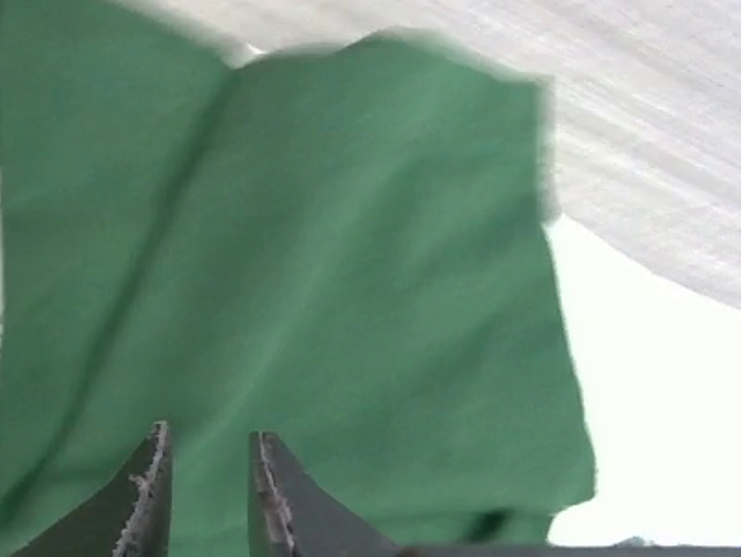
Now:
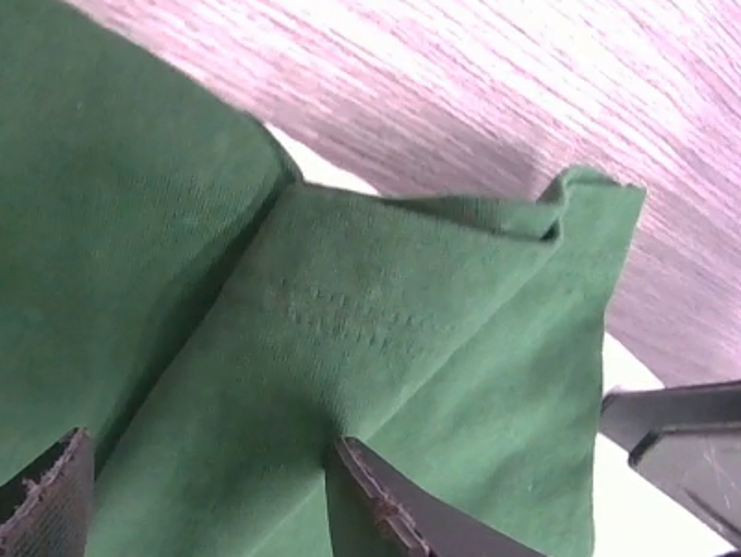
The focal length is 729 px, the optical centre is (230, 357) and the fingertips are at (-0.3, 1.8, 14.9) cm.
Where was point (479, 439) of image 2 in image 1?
[459, 286]
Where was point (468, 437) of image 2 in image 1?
[447, 283]
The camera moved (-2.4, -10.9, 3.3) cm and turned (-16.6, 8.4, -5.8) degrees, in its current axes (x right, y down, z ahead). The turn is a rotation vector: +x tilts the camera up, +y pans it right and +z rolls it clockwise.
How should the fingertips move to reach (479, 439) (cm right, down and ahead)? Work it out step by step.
Match in image 1: (459, 286)
Lens distortion: small
Without the rotation = (459, 286) rotated by (16.6, -8.4, 5.8) degrees = (374, 87)
Shift in y = 87 - 439 = -352 px
Pixels from centre = 87 - 357 = -270 px
Depth = (focal length * move down - pixels from centre * move ahead) / shift = (729 * (-10.9) - (-270) * 3.3) / (-352) = (-7946.1 - (-891)) / (-352) = -7055.1 / (-352) = 20.0 cm
Right of the camera = (x - centre x) * depth / focal length = (479 - 230) * 20.0 / 729 = 6.8 cm
Down from the camera = (y - centre y) * depth / focal length = (439 - 357) * 20.0 / 729 = 2.2 cm
From the fingertips = (right, down, depth) - fingertips = (6.8, 2.2, 20.0) - (-0.3, 1.8, 14.9) = (7.1, 0.4, 5.1) cm
Is that point where the fingertips would close? no
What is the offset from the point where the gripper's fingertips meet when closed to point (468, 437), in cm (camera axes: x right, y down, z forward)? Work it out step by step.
Match in image 1: (447, 283)
Lens distortion: small
Without the rotation = (447, 283) rotated by (16.6, -8.4, 5.8) degrees = (363, 82)
Shift in y = 82 - 437 = -355 px
Pixels from centre = 82 - 357 = -275 px
Depth = (focal length * move down - pixels from centre * move ahead) / shift = (729 * (-10.9) - (-275) * 3.3) / (-355) = (-7946.1 - (-907.5)) / (-355) = -7038.6 / (-355) = 19.8 cm
Right of the camera = (x - centre x) * depth / focal length = (468 - 230) * 19.8 / 729 = 6.5 cm
Down from the camera = (y - centre y) * depth / focal length = (437 - 357) * 19.8 / 729 = 2.2 cm
From the fingertips = (right, down, depth) - fingertips = (6.5, 2.2, 19.8) - (-0.3, 1.8, 14.9) = (6.8, 0.4, 4.9) cm
Is that point where the fingertips would close? no
